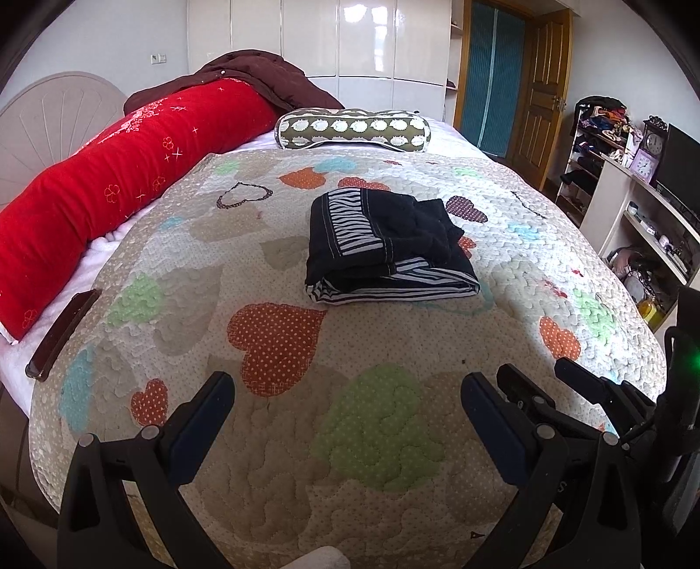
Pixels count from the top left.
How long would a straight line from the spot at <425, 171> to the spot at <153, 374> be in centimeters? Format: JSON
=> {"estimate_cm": 57.9}
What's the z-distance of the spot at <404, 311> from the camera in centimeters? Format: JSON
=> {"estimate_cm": 24.2}
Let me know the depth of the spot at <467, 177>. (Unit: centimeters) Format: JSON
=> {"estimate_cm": 49.7}
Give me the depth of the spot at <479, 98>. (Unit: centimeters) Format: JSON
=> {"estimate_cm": 214.2}
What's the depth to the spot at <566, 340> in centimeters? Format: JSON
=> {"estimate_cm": 20.9}
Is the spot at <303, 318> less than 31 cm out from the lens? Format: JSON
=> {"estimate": true}
